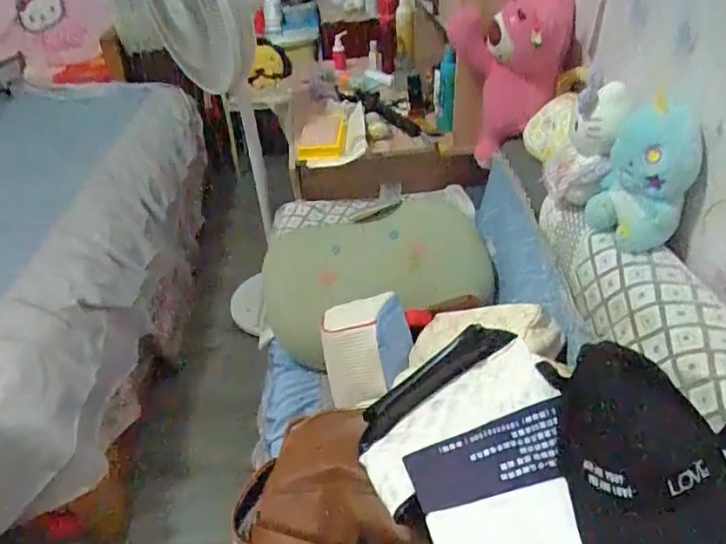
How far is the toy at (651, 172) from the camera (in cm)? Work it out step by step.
Opposite edges: (685, 105), (622, 251)
Actual size ~ 24.2 cm
Size in pixels = sqrt((685 - 622)**2 + (251 - 105)**2) = 159 px
Focal length ~ 550 px
Distance = focal length * actual size / size in pixels = 550 * 24.2 / 159 = 83.7 cm
